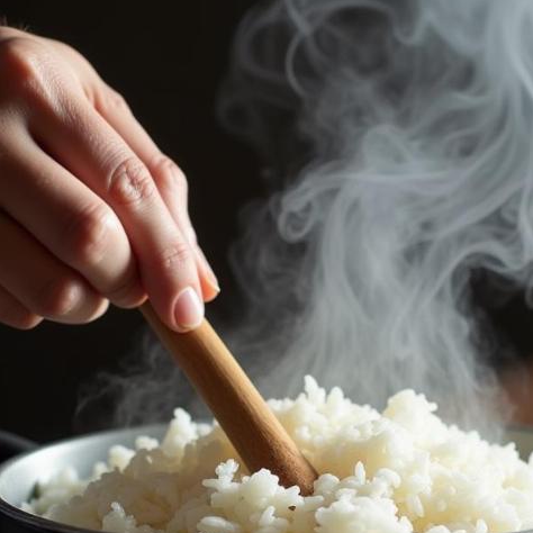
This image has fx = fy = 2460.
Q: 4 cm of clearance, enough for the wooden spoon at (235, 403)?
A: yes
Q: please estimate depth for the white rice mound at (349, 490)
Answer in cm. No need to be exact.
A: That's 80 cm.
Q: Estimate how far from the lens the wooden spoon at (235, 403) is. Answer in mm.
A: Estimated at 836 mm.
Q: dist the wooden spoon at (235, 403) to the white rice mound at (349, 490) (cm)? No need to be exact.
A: They're about 6 cm apart.
